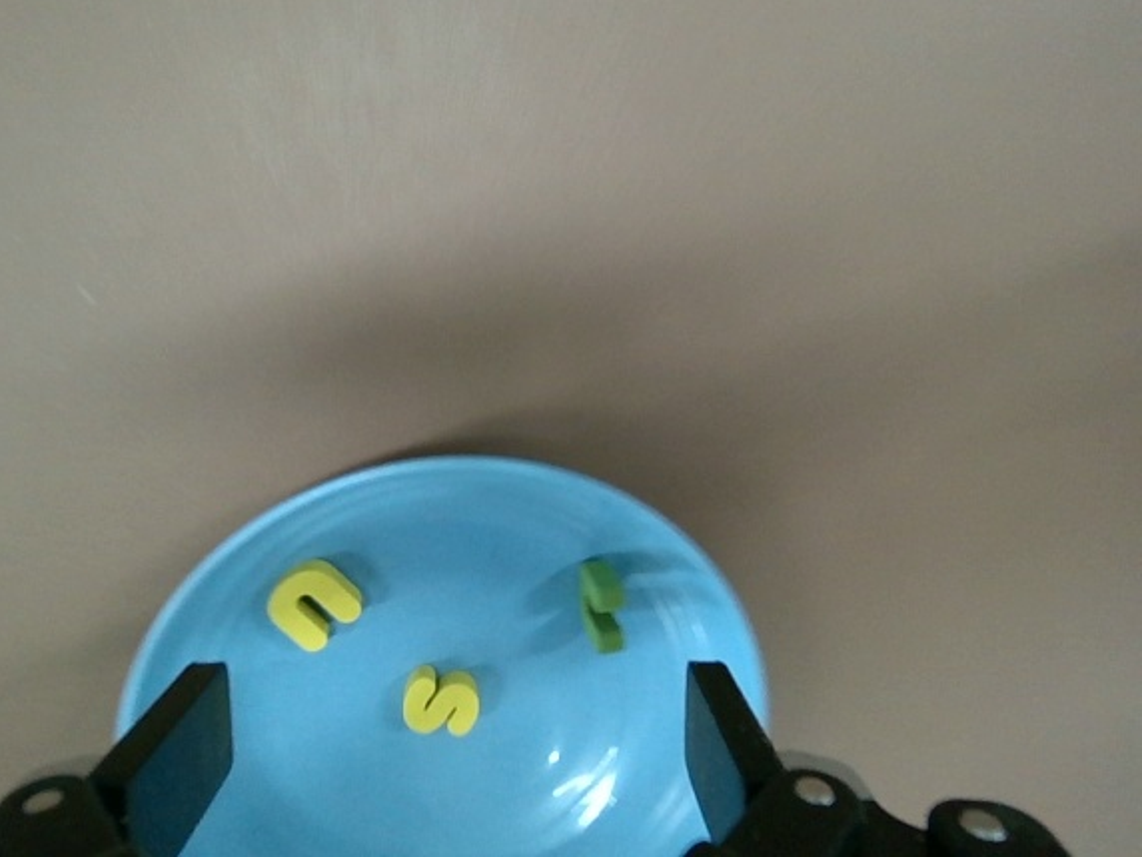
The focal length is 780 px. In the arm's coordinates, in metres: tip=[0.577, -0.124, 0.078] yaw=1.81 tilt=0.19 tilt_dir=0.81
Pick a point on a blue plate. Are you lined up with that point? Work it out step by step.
Blue plate: at (460, 548)
Where the gripper would land: (450, 529)
Error right in the image ≈ 0.002 m
Error up in the image ≈ -0.007 m
Image right, in the arm's axes = (cos(yaw), sin(yaw)) = (cos(1.81), sin(1.81)) = (-0.237, 0.972)
Image up, in the arm's axes = (-sin(yaw), cos(yaw)) = (-0.972, -0.237)
Move = error right · image right + error up · image up = 0.002 · (-0.237, 0.972) + (-0.007) · (-0.972, -0.237) = (0.006, 0.004) m
New position = tip + move = (0.577, -0.124) + (0.006, 0.004) = (0.583, -0.120) m
Distance to move = √(0.006² + 0.004²) = 0.007 m
Lined up (within 0.02 m)? 0.007 < 0.02, so yes
